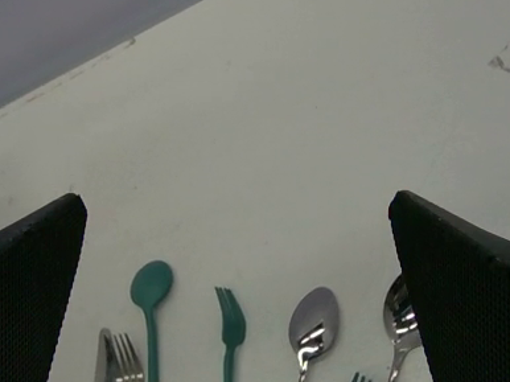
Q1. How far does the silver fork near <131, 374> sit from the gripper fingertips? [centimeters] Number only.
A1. 35.0

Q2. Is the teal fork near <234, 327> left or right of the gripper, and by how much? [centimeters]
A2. left by 0.6

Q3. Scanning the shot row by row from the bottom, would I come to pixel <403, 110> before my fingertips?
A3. no

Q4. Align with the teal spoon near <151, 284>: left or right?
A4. left

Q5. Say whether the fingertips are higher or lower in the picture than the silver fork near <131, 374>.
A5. higher

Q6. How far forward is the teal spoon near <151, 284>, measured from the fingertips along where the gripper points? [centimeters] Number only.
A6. 10.9

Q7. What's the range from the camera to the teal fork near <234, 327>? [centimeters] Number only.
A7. 40.9

